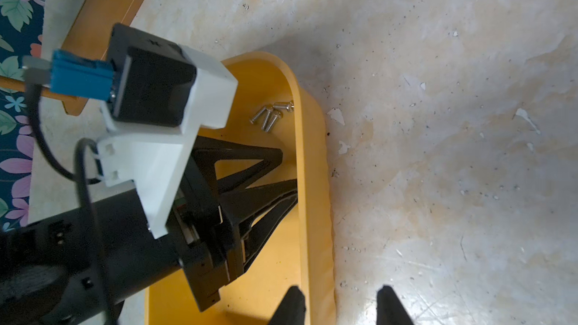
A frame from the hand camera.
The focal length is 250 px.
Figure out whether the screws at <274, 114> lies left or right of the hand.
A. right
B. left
B.
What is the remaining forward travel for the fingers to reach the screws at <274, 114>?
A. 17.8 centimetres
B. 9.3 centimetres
A.
